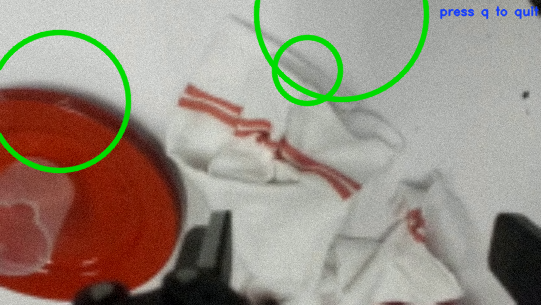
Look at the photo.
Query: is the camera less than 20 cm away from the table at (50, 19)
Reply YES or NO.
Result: NO
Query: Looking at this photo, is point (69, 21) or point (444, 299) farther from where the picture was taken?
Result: point (444, 299)
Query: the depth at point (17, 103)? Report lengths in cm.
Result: 40.7 cm
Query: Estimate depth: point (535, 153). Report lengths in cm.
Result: 46.0 cm
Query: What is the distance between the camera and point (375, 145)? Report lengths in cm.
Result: 45.0 cm
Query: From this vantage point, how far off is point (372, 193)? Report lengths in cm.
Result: 48.3 cm
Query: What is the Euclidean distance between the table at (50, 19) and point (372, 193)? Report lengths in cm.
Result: 33.4 cm
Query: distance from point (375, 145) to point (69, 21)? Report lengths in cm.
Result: 29.0 cm
